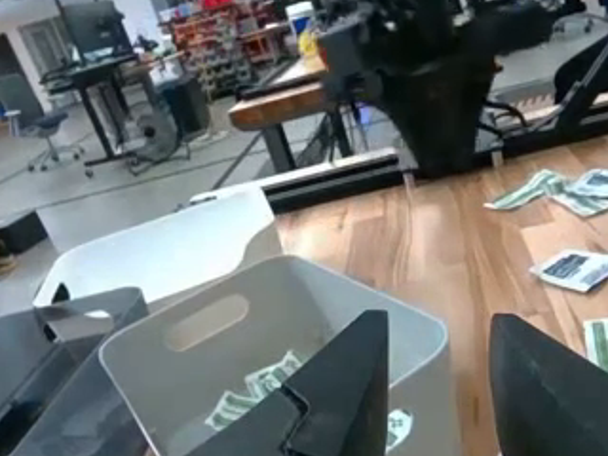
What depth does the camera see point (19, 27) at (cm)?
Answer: ~460.6 cm.
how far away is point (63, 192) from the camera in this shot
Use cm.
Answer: ~420.6 cm.
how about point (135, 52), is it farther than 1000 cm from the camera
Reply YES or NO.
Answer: NO.
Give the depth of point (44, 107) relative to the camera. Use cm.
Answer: ~482.9 cm.
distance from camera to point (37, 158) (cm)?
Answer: ~475.8 cm.
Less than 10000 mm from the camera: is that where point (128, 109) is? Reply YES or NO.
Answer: YES.
